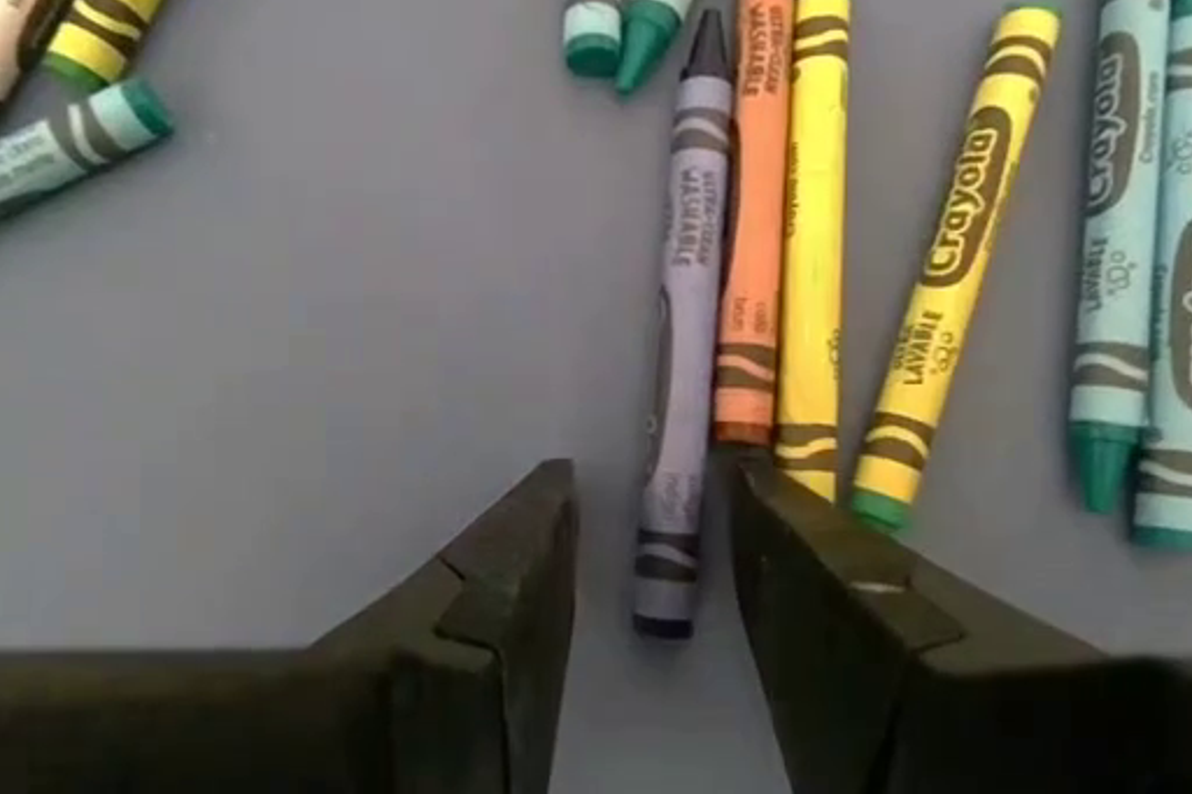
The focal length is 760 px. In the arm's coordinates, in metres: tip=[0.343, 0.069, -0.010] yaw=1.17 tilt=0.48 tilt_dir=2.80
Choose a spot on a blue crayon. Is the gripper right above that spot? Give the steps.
Blue crayon: pixel (1111, 355)
Spot straight below the gripper: (659, 499)
Error right in the image: about 0.064 m
Error up in the image: about 0.021 m
Image right, in the arm's axes = (cos(yaw), sin(yaw)) = (cos(1.17), sin(1.17)) = (0.390, 0.921)
Image up, in the arm's axes = (-sin(yaw), cos(yaw)) = (-0.921, 0.390)
Move = error right * image right + error up * image up = 0.064 * (0.390, 0.921) + 0.021 * (-0.921, 0.390) = (0.006, 0.067) m
Goal = tip + move = (0.343, 0.069) + (0.006, 0.067) = (0.349, 0.136) m
Distance to move = sqrt(0.006^2 + 0.067^2) = 0.067 m
Lined up (within 0.02 m)? 0.067 >= 0.02, so no
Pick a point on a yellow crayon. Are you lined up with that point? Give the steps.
Yellow crayon: pixel (937, 324)
Spot straight below the gripper: (659, 499)
Error right in the image: about 0.040 m
Error up in the image: about 0.024 m
Image right, in the arm's axes = (cos(yaw), sin(yaw)) = (cos(1.17), sin(1.17)) = (0.390, 0.921)
Image up, in the arm's axes = (-sin(yaw), cos(yaw)) = (-0.921, 0.390)
Move = error right * image right + error up * image up = 0.040 * (0.390, 0.921) + 0.024 * (-0.921, 0.390) = (-0.007, 0.046) m
Goal = tip + move = (0.343, 0.069) + (-0.007, 0.046) = (0.336, 0.115) m
Distance to move = sqrt((-0.007)^2 + 0.046^2) = 0.047 m
Lined up (within 0.02 m)? 0.047 >= 0.02, so no
